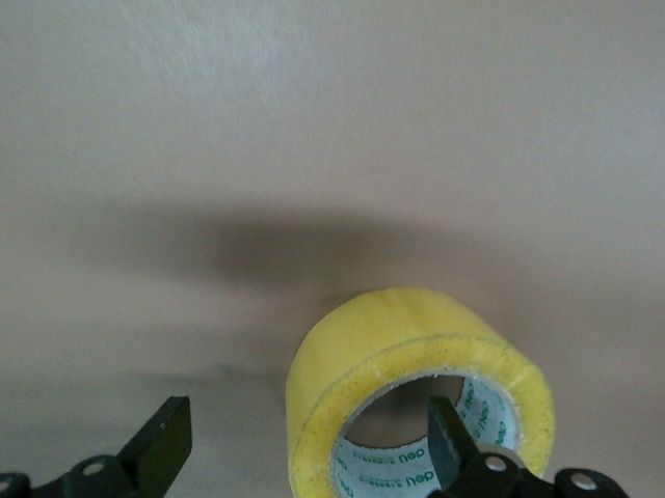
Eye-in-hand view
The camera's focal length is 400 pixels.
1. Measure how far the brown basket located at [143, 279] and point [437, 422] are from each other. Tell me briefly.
I can't spot any brown basket.
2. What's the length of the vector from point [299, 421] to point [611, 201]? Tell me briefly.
Around 6.8 in.
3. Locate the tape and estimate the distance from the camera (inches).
[400, 363], 5.3 in
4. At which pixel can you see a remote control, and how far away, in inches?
There isn't a remote control in this view.
